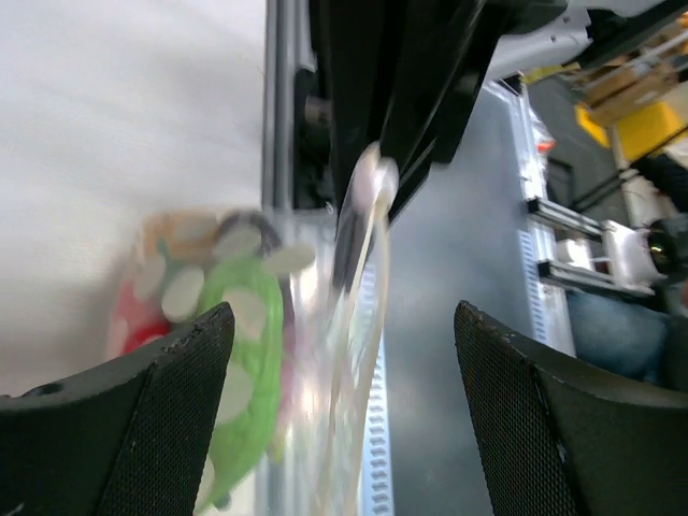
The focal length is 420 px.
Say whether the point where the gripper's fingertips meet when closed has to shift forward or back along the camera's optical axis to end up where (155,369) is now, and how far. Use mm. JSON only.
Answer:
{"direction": "back", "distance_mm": 59}

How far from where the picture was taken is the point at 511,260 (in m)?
0.696

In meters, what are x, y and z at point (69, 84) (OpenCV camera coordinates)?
(-0.235, -0.149, 0.351)

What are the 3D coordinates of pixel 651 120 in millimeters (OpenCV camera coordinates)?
(2454, -1133, 3353)

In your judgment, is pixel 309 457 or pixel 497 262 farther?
pixel 497 262

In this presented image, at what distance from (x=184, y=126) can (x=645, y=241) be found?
2.953 feet

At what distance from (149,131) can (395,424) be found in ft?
1.280

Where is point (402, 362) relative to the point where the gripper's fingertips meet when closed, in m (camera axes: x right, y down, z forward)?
(0.067, 0.102, 0.347)

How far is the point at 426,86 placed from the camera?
146 mm

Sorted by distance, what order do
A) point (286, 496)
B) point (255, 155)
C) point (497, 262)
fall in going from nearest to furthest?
1. point (286, 496)
2. point (255, 155)
3. point (497, 262)

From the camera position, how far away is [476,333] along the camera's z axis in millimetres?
126

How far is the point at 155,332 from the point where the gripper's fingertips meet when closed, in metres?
0.142

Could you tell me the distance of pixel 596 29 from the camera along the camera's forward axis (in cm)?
40.7

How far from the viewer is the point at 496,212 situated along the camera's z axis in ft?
2.316

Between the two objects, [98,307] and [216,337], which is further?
[98,307]

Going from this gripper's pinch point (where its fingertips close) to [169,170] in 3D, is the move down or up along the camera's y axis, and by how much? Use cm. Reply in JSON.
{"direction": "up", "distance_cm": 10.1}

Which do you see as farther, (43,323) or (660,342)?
(660,342)

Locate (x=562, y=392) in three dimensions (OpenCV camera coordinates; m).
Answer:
(0.040, 0.024, 0.077)

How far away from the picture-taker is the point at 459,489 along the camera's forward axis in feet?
1.645

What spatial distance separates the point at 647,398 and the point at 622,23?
0.465m

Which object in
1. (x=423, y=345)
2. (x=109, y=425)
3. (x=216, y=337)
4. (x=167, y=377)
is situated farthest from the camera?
(x=423, y=345)

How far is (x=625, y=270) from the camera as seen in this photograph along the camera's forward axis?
868mm

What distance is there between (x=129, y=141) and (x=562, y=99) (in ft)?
11.604

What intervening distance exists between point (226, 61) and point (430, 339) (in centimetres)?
40.4

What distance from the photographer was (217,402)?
0.133 metres

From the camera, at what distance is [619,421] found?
6.1cm

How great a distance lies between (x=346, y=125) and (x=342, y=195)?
2.9 cm
